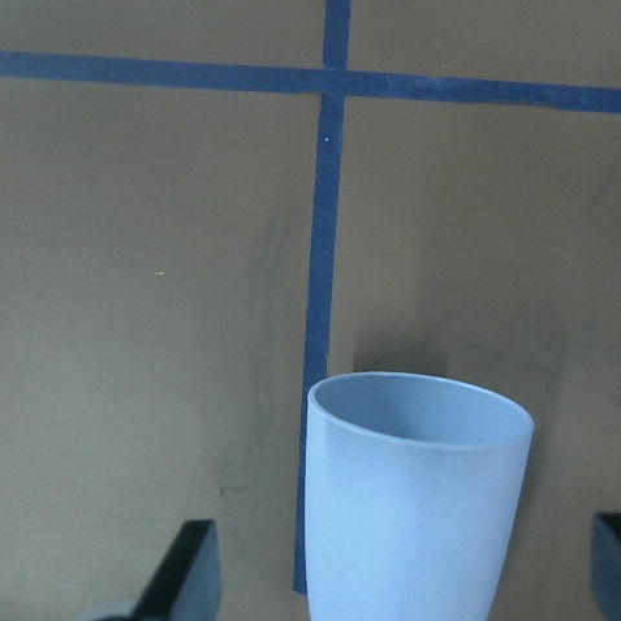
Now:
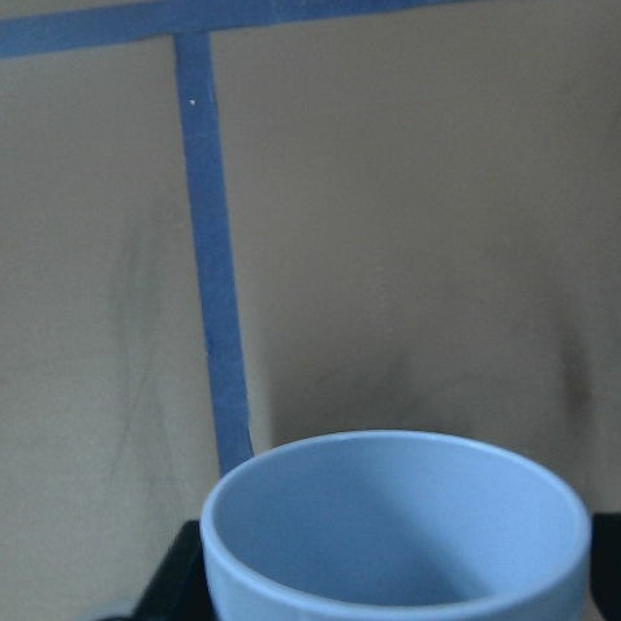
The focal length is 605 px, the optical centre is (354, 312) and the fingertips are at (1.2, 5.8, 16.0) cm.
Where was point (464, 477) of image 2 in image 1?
[464, 407]
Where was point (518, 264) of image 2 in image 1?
[520, 280]
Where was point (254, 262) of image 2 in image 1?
[349, 251]
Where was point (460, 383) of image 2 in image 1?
[469, 350]
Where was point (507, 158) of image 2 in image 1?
[523, 209]
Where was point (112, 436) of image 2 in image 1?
[235, 351]
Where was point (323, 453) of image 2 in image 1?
[377, 381]
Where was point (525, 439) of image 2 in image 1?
[504, 392]
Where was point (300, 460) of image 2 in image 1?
[358, 383]
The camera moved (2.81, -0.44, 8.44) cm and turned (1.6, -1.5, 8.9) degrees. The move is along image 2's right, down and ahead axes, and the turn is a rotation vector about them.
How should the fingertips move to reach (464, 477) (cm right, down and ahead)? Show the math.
Same point in image 1: (464, 407)
Lens distortion: small
With the camera's turn undone = (464, 407) rotated by (-1.6, 1.5, -8.9) degrees = (496, 405)
Disparity in y = 405 - 477 = -72 px
Pixels from centre = 405 - 312 = 93 px
Depth = (focal length * move down - pixels from centre * move ahead) / disparity = (605 * (-0.44) - 93 * 8.44) / (-72) = (-266.2 - 784.92) / (-72) = -1051.12 / (-72) = 14.6 cm
Right of the camera = (x - centre x) * depth / focal length = (464 - 354) * 14.6 / 605 = 2.7 cm
Down from the camera = (y - centre y) * depth / focal length = (477 - 312) * 14.6 / 605 = 4.0 cm
Offset = (right, down, depth) - fingertips = (2.7, 4.0, 14.6) - (1.2, 5.8, 16.0) = (1.5, -1.8, -1.4) cm
Would the fingertips close on that exact spot? no
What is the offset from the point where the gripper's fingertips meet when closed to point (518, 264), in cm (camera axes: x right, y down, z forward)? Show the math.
Same point in image 1: (520, 280)
Lens distortion: small
With the camera's turn undone = (520, 280) rotated by (-1.6, 1.5, -8.9) degrees = (531, 270)
Disparity in x = 531 - 518 = 13 px
Pixels from centre = 531 - 354 = 177 px
Depth = (focal length * move right - pixels from centre * move ahead) / disparity = (605 * 2.81 - 177 * 8.44) / 13 = (1700.05 - 1493.88) / 13 = 206.17 / 13 = 15.9 cm
Right of the camera = (x - centre x) * depth / focal length = (518 - 354) * 15.9 / 605 = 4.3 cm
Down from the camera = (y - centre y) * depth / focal length = (264 - 312) * 15.9 / 605 = -1.3 cm
Offset = (right, down, depth) - fingertips = (4.3, -1.3, 15.9) - (1.2, 5.8, 16.0) = (3.1, -7.1, -0.1) cm
Would the fingertips close on that exact spot? no
